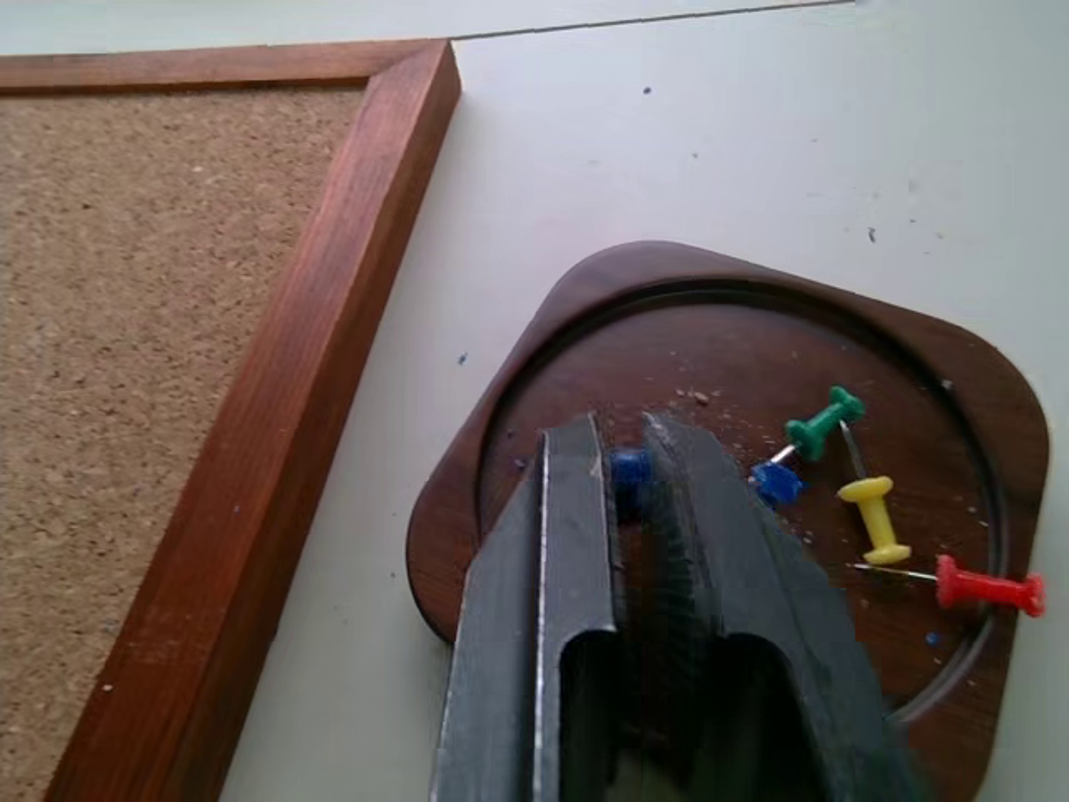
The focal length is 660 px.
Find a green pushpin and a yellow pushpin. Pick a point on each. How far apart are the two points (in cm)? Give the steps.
Green pushpin: at (807, 435), depth ≈ 11.0 cm
Yellow pushpin: at (866, 492), depth ≈ 10.6 cm
Offset in the image plane ≈ 1.2 cm
Depth offset = 11.0 − 10.6 = 0.4 cm
Total distance = √(offset in the image plane² + depth offset²) = √(1.2² + 0.4²) = 1.3 cm
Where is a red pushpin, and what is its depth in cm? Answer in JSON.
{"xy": [956, 583], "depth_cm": 9.6}
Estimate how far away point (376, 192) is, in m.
0.152
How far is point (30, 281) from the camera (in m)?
0.154
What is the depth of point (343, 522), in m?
0.124
